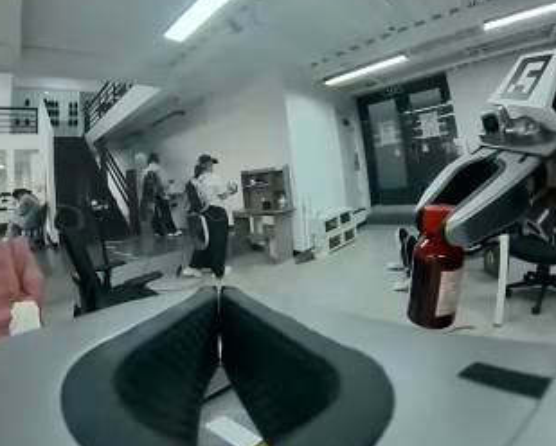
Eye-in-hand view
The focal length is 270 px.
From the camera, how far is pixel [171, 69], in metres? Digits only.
3.06

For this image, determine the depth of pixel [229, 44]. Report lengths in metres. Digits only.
2.71

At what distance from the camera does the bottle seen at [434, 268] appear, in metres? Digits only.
0.24

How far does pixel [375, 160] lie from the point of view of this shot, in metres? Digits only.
5.55

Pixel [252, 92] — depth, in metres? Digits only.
3.79

